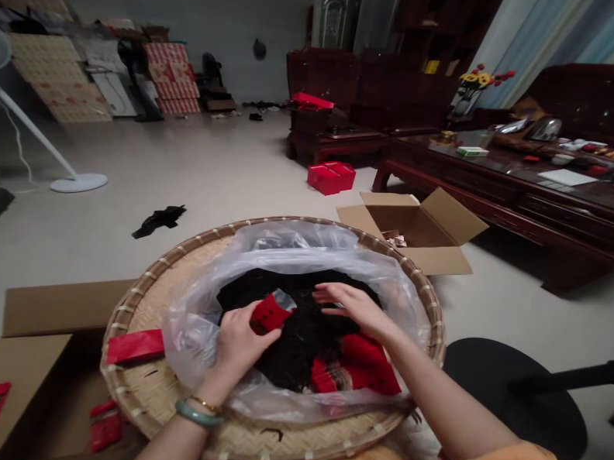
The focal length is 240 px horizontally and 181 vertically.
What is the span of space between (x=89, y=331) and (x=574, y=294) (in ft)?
6.372

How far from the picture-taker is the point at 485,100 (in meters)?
2.545

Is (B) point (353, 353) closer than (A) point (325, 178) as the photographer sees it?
Yes

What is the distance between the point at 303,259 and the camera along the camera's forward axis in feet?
1.571

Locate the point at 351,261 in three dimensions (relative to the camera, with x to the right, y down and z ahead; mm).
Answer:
(96, 89, 519)

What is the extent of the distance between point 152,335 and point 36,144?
2.111 meters

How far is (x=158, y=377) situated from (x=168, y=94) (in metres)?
5.480

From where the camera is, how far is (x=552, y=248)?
3.763 ft

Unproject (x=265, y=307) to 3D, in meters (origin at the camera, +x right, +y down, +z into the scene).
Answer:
(-0.070, 0.172, 0.409)

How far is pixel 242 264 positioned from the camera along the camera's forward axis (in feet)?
1.474

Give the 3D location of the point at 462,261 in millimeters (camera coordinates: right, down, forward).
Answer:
(602, 159, 938)

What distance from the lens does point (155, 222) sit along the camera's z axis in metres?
1.416

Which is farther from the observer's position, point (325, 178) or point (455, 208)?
point (325, 178)

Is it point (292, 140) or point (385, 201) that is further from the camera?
point (292, 140)

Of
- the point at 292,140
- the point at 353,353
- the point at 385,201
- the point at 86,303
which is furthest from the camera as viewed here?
the point at 292,140

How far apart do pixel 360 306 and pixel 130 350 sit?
0.431m

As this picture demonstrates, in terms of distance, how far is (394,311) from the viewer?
0.527m

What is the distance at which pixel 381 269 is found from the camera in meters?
0.543

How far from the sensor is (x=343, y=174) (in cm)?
182.1

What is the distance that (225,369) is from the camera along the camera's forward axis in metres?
0.344

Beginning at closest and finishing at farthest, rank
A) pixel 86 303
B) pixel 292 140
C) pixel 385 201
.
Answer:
pixel 86 303, pixel 385 201, pixel 292 140

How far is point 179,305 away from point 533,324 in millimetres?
1739

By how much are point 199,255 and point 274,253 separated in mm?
340
